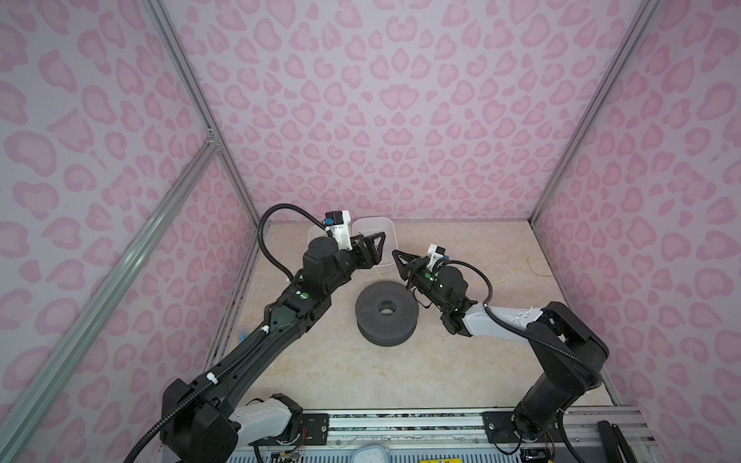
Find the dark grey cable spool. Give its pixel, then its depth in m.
(391, 325), 0.863 m
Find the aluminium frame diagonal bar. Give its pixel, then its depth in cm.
(136, 253), 62.8 cm
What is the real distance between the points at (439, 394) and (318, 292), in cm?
49.0
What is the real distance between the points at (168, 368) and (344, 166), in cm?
80.7
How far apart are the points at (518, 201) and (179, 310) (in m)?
1.254
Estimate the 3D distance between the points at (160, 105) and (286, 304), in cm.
63.9
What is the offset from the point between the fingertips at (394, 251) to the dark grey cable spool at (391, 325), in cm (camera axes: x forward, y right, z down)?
4.5, -0.5, 22.3
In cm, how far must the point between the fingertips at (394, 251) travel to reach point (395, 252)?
0.6
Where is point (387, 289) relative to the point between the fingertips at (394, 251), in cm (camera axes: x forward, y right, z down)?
12.6, -1.7, 12.8
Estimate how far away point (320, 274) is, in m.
0.545
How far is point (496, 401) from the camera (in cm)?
79.6
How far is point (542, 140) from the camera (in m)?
0.988
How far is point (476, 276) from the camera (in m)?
0.835
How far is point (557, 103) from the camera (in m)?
0.897
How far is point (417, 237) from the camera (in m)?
1.185
